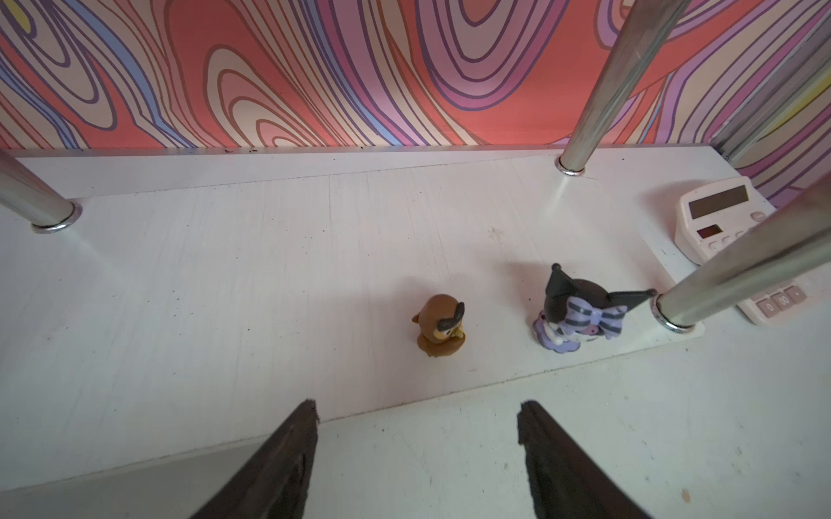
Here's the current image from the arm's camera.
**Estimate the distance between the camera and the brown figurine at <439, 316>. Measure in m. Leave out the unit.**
0.161

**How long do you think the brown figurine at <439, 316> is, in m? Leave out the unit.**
0.035

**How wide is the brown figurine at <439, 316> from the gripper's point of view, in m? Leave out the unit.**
0.024

